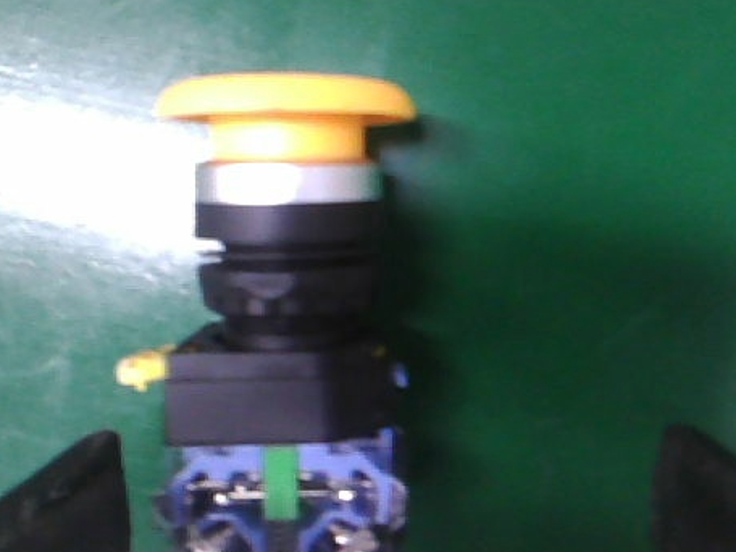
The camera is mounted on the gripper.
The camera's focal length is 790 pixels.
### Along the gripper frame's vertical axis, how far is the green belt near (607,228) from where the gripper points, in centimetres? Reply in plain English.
In the tool frame, the green belt near (607,228)'s up/down displacement from the approach line is 2.8 centimeters up.

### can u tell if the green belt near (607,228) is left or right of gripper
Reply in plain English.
From the hand's current position, the green belt near (607,228) is to the right.

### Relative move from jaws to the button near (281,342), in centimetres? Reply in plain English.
The three-part move needed to put the fingertips on the button near (281,342) is 1.8 centimeters to the left, 2.5 centimeters up and 0.2 centimeters back.

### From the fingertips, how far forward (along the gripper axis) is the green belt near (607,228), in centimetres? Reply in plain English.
The green belt near (607,228) lies ahead of the gripper tips, along the gripper axis, by 4.1 centimeters.

